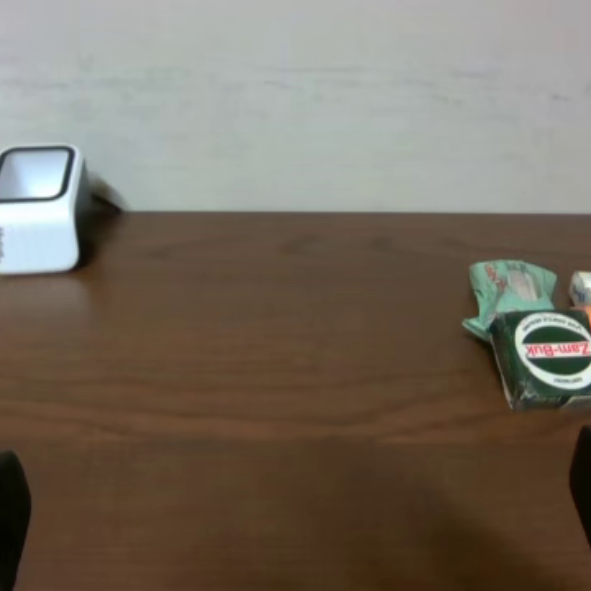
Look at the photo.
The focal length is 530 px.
Measured sideways from the fingers, the position of the teal packet located at x=511, y=284 is 175 mm to the right.
From the fingertips, the distance to the dark green Zam-Buk pack comes to 295 mm.
The camera is separated from the teal packet located at x=511, y=284 by 418 mm.
